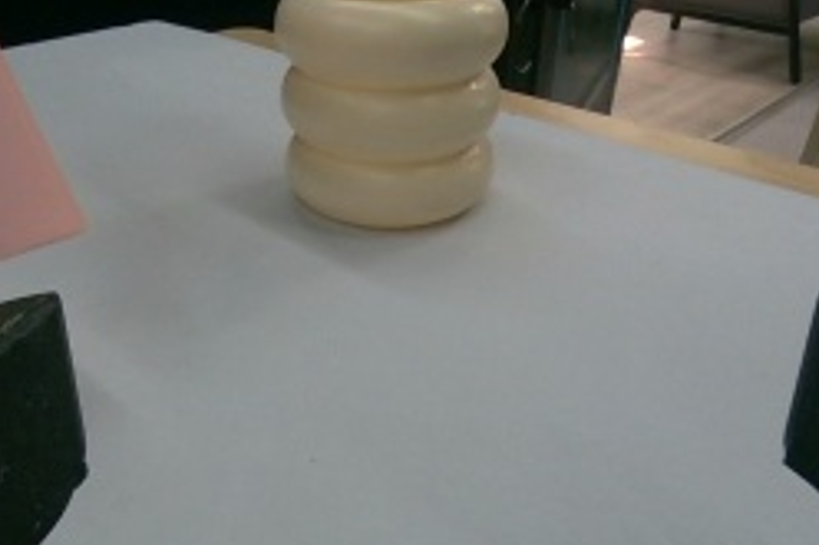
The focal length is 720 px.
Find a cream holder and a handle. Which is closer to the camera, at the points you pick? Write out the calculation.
Cream holder: pixel (391, 31), depth ≈ 27.9 cm
Handle: pixel (21, 196), depth ≈ 20.3 cm
Compare the depths: 20.3 < 27.9
Answer: handle
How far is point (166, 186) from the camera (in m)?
0.38
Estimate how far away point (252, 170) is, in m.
0.40
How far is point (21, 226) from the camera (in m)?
0.20
